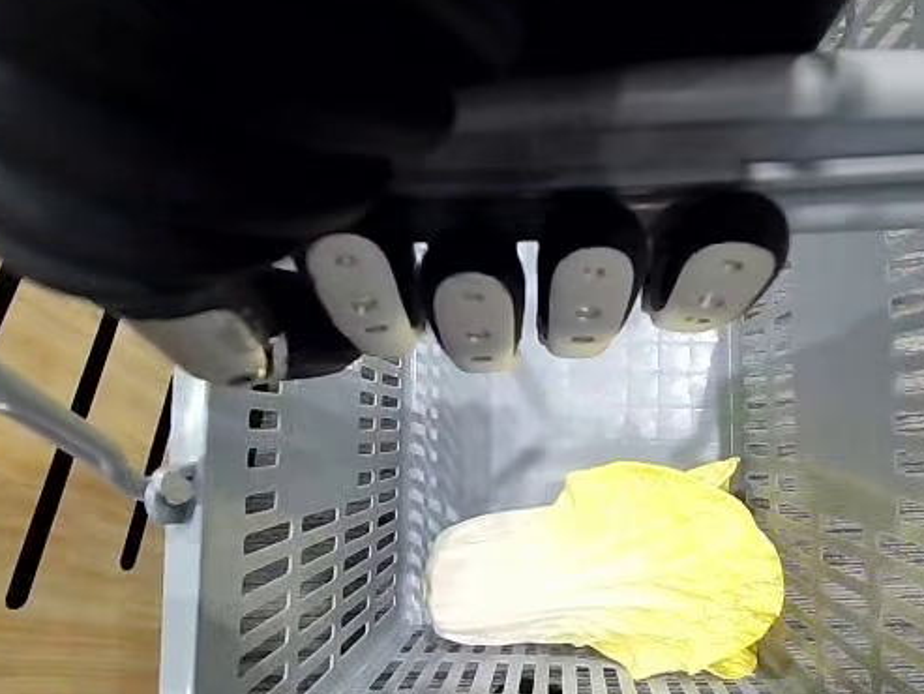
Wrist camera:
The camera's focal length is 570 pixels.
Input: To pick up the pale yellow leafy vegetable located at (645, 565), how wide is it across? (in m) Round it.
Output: around 0.10 m
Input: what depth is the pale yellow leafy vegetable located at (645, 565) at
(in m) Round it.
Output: around 0.31 m
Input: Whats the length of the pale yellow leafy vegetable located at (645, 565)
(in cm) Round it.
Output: around 19 cm
